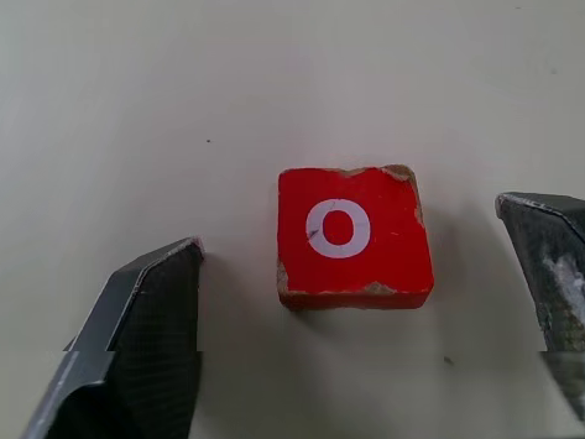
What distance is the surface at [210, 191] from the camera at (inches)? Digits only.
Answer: 4.8
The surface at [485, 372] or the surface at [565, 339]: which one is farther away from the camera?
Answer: surface at [485, 372]
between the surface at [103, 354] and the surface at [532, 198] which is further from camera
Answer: surface at [532, 198]
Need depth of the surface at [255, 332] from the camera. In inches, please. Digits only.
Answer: 4.2
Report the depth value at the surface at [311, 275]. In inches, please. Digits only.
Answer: 3.9
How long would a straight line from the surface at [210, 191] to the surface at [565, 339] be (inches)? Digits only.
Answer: 3.2
